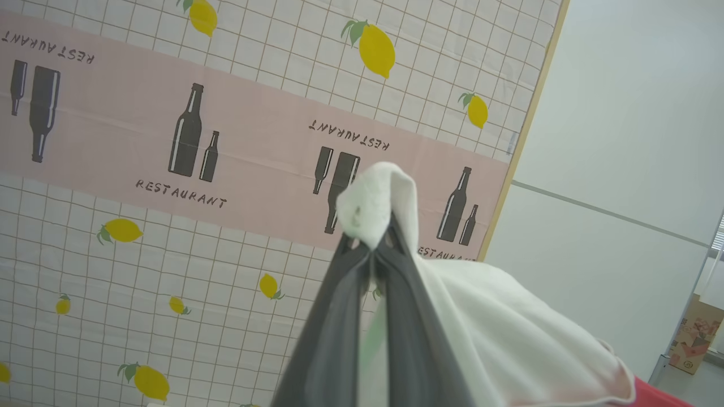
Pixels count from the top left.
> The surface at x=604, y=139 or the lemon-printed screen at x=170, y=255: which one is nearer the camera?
lemon-printed screen at x=170, y=255
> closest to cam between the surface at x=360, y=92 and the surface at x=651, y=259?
surface at x=360, y=92
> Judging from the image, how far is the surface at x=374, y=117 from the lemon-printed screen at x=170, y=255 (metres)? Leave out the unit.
0.45
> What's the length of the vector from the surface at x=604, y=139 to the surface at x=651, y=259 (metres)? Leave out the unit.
0.42
